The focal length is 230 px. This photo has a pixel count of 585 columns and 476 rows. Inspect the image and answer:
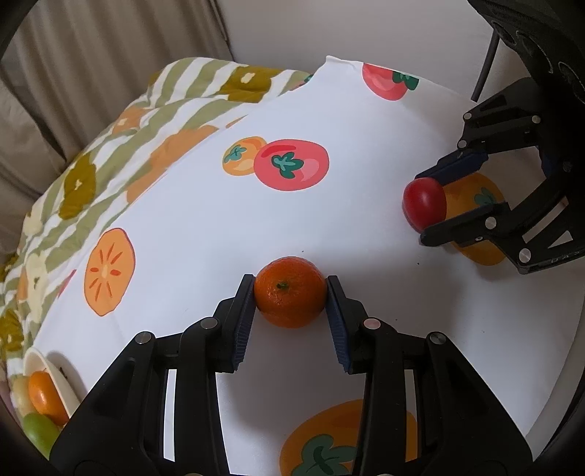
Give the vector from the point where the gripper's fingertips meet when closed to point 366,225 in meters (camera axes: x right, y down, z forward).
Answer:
(0.050, -0.035, 0.011)

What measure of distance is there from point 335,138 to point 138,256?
0.196m

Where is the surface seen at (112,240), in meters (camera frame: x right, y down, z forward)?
(-0.171, 0.016, 0.167)

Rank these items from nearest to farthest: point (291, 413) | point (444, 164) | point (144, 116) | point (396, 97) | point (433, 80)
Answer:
point (291, 413), point (444, 164), point (396, 97), point (433, 80), point (144, 116)

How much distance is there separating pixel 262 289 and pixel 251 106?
554 millimetres

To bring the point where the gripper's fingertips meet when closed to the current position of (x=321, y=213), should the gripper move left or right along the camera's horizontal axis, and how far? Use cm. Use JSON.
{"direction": "right", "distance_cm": 2.1}

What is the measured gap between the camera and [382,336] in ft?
0.223

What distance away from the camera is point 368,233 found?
5.47 inches

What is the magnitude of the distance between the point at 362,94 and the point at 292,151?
0.117m

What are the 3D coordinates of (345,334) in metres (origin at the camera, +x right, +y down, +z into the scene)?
(0.020, 0.040, 0.074)

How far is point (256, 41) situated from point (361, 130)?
39.66 inches

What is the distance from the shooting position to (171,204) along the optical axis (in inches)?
6.88

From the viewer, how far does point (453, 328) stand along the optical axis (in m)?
0.099

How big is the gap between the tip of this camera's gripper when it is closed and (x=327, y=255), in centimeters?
2.8

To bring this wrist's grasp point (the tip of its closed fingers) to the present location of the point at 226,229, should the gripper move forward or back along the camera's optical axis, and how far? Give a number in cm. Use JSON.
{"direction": "forward", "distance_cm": 2.4}

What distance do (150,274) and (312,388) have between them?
13.6 cm

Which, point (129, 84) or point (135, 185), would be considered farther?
point (129, 84)

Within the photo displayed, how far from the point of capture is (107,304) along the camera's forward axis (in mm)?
134

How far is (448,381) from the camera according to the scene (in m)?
0.043

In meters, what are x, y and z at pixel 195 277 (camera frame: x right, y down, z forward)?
(-0.065, 0.035, 0.139)

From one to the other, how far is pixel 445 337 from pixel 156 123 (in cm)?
72.3

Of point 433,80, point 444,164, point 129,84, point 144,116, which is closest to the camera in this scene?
point 444,164

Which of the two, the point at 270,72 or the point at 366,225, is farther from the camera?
the point at 270,72

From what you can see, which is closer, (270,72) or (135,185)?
(135,185)

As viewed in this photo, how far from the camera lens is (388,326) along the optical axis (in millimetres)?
73

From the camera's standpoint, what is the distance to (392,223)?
13.9 cm

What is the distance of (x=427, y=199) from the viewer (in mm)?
119
